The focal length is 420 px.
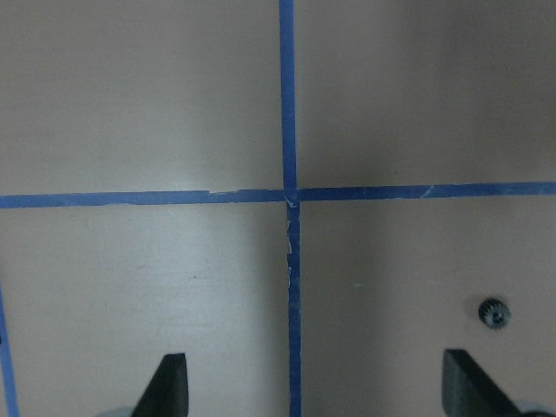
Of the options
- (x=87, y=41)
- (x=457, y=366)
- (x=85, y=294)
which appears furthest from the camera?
(x=85, y=294)

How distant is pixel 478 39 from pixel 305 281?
22.1 cm

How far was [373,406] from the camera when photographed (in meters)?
0.358

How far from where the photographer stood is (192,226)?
0.328 meters

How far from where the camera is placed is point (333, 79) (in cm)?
30.7

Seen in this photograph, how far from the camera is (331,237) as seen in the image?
33.0 cm

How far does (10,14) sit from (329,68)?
9.16 inches

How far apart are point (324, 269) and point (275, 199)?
69 millimetres

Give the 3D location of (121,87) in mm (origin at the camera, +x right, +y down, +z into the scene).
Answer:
(-115, -89, 308)

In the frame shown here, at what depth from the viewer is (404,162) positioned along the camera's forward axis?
0.318m

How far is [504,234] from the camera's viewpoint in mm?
328

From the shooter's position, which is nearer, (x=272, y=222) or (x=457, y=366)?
(x=457, y=366)

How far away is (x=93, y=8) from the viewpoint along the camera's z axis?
0.298m

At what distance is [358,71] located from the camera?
0.305 metres

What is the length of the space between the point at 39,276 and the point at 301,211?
217 millimetres

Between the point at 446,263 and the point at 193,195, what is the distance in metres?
0.207

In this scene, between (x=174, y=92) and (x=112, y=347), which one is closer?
(x=174, y=92)

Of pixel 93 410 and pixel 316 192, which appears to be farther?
pixel 93 410

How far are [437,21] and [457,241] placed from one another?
165mm

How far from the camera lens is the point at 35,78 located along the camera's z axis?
0.308 meters

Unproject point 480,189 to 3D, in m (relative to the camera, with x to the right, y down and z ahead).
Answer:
(0.156, -0.015, 0.321)

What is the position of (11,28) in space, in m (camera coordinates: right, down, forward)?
(-0.192, -0.130, 0.301)

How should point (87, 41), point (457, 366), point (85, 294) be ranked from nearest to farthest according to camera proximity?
point (457, 366), point (87, 41), point (85, 294)
